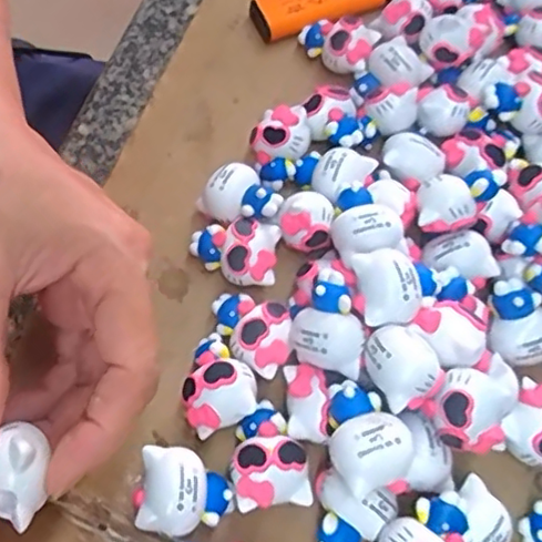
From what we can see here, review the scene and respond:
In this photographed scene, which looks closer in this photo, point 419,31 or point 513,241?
point 513,241

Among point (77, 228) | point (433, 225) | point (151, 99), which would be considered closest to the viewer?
point (77, 228)

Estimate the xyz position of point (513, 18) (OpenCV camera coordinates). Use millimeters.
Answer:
(115, -123, 324)

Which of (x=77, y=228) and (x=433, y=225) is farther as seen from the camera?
(x=433, y=225)

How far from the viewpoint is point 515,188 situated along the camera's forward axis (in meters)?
0.29

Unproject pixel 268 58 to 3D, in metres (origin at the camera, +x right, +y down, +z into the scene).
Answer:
(-0.001, -0.106, 0.317)

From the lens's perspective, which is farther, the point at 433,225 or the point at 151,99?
the point at 151,99

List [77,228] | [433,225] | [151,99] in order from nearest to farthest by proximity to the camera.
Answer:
[77,228] < [433,225] < [151,99]

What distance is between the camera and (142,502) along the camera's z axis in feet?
0.74

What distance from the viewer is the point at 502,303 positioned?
0.27 metres

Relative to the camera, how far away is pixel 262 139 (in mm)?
278

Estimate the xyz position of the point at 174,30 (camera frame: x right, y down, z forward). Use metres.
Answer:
(-0.049, -0.123, 0.318)

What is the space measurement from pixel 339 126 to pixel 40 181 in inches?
5.35

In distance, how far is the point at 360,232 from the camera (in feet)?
0.83

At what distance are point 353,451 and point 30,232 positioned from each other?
121mm

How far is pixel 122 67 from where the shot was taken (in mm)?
306

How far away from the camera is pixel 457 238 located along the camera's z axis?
0.893 ft

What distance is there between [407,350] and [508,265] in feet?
0.23

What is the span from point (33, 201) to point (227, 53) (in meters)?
0.15

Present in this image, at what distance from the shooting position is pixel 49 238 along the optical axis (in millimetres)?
196

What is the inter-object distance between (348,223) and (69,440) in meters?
0.13

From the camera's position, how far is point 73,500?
0.24m

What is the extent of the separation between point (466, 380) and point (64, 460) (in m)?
0.13
